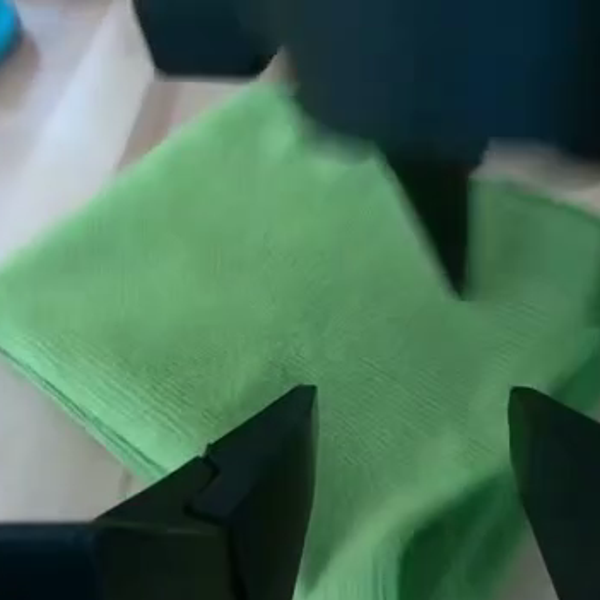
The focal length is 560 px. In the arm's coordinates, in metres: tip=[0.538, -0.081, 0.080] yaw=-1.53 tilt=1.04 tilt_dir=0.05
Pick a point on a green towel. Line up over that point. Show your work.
Green towel: pixel (494, 325)
Spot straight below the gripper: (414, 409)
Error right in the picture: about 0.032 m
Error up in the picture: about 0.060 m
Picture right, in the arm's axes = (cos(yaw), sin(yaw)) = (cos(-1.53), sin(-1.53)) = (0.041, -0.999)
Picture up, in the arm's axes = (-sin(yaw), cos(yaw)) = (0.999, 0.041)
Move = error right * picture right + error up * picture up = 0.032 * (0.041, -0.999) + 0.060 * (0.999, 0.041) = (0.061, -0.030) m
New position = tip + move = (0.538, -0.081) + (0.061, -0.030) = (0.599, -0.111) m
Length of the move = sqrt(0.061^2 + (-0.030)^2) = 0.068 m
Already lined up (within 0.02 m)? 0.068 >= 0.02, so no
